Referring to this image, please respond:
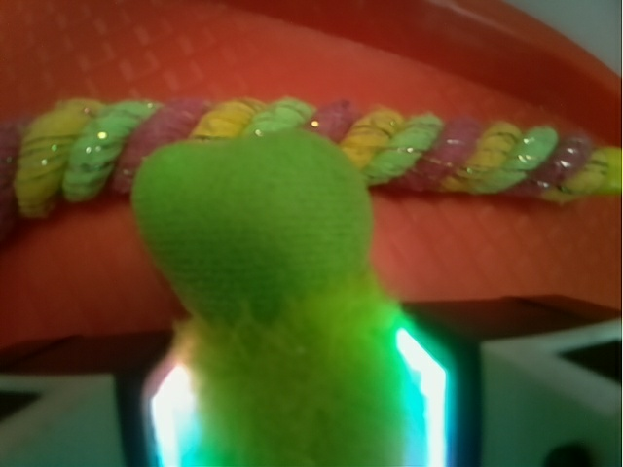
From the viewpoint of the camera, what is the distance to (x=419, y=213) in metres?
0.072

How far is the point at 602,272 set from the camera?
79mm

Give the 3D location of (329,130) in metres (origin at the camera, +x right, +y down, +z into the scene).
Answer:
(0.006, -0.021, 0.061)

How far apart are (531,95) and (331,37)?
6.5 centimetres

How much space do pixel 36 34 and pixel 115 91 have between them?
0.031m

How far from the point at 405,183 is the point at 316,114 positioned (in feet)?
0.078

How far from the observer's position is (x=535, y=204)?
0.077 meters

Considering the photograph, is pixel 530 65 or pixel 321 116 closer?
pixel 321 116

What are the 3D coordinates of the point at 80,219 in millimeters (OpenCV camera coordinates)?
(-42, -4, 60)

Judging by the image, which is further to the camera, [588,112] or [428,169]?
[588,112]

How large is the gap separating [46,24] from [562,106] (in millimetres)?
148

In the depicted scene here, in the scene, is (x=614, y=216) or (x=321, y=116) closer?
(x=321, y=116)

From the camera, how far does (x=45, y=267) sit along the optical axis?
0.058 metres

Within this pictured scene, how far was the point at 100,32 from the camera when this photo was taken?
2.76 inches

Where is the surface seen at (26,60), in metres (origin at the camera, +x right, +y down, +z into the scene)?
(-0.064, -0.042, 0.068)

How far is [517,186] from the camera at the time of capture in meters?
0.074

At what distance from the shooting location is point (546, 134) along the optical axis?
71 millimetres

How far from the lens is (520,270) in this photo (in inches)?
2.93

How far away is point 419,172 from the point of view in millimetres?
70

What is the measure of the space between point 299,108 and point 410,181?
0.092 feet

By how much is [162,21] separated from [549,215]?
106mm
